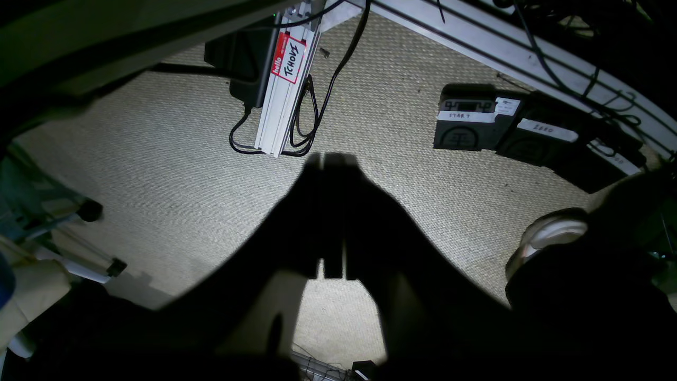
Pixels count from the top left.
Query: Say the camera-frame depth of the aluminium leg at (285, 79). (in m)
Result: 0.533 m
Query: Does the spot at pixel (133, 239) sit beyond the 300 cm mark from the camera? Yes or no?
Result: no
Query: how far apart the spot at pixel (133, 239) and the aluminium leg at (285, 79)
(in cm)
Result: 101.9 cm
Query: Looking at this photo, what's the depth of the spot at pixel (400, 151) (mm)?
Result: 641 mm
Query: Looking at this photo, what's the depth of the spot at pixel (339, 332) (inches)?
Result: 46.0 in
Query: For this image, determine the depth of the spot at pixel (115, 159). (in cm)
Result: 87.9 cm
